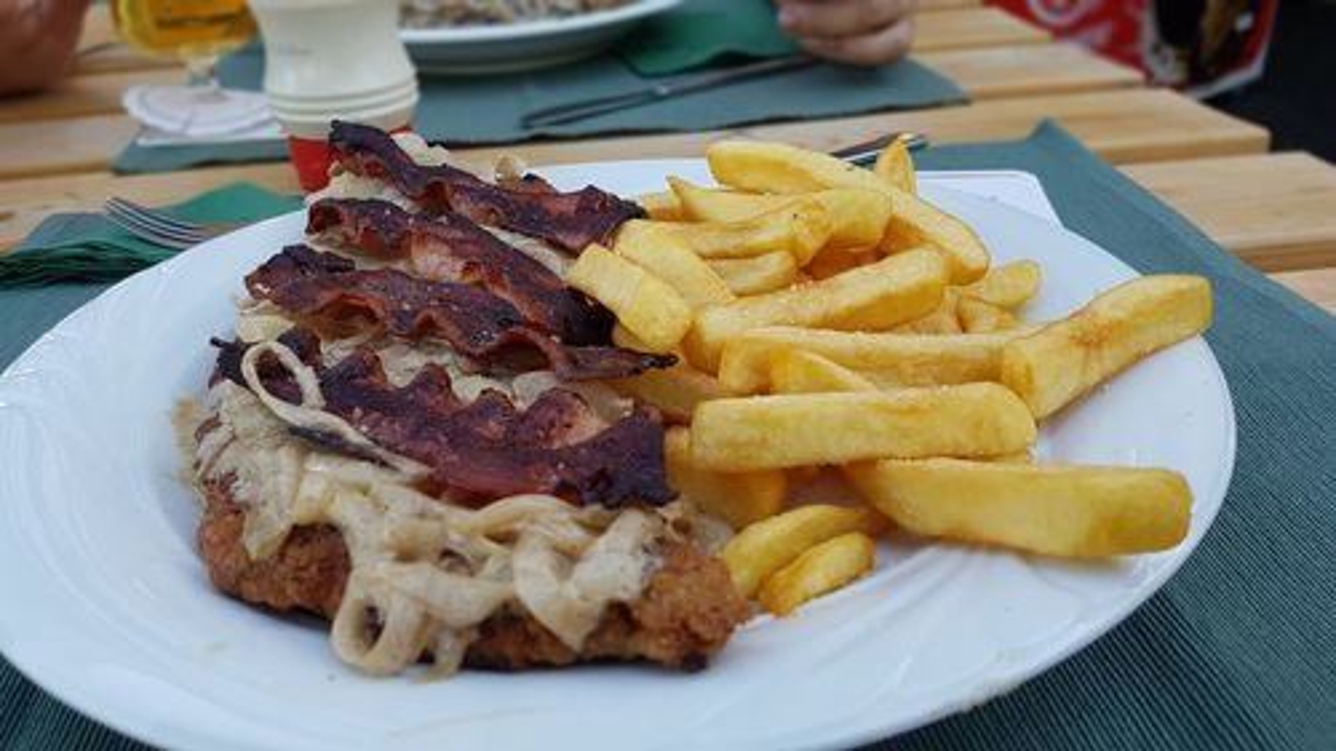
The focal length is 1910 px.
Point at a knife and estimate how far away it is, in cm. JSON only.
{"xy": [661, 92], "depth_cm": 84.3}
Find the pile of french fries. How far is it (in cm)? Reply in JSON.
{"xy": [872, 372], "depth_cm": 49.5}
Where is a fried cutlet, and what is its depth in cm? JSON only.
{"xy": [509, 634], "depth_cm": 42.2}
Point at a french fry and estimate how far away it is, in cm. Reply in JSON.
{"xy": [1032, 506], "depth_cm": 43.3}
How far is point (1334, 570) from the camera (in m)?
0.482
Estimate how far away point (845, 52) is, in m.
0.873
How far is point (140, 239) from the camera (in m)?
0.657
